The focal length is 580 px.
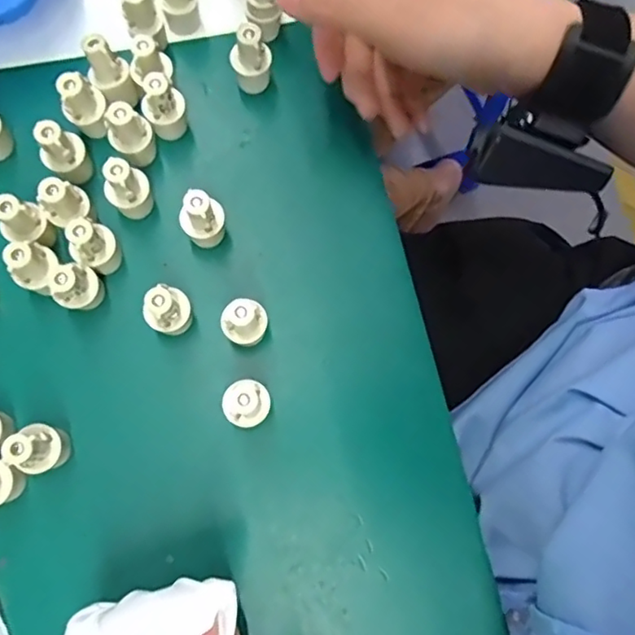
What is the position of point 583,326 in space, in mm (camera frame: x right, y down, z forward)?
(185, 6, 401)

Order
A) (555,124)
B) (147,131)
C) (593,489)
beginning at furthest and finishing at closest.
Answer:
1. (147,131)
2. (555,124)
3. (593,489)

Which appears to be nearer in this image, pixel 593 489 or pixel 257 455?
pixel 593 489

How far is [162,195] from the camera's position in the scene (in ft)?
1.120

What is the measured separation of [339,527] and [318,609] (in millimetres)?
41

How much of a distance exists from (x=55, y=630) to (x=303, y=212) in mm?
256

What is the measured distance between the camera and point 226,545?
300 millimetres

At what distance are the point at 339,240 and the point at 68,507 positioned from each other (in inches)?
8.12

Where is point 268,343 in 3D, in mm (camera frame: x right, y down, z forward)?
(-28, 15, 323)

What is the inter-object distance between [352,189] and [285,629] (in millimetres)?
243

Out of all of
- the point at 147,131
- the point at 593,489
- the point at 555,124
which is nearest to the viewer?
the point at 593,489

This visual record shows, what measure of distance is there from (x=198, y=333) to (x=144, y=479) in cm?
8.3

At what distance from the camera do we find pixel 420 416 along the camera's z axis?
12.57 inches

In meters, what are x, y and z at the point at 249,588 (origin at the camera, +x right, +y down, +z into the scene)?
(-0.035, 0.139, 0.296)

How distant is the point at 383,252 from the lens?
33.5cm

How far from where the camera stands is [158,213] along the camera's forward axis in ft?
1.113

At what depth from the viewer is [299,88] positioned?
0.354 metres

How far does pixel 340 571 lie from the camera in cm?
30.1

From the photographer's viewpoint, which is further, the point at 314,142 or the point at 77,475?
the point at 314,142

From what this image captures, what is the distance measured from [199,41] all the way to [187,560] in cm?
31.0

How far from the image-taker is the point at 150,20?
339mm

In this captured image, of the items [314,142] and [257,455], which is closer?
[257,455]

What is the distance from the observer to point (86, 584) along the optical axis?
11.59 inches
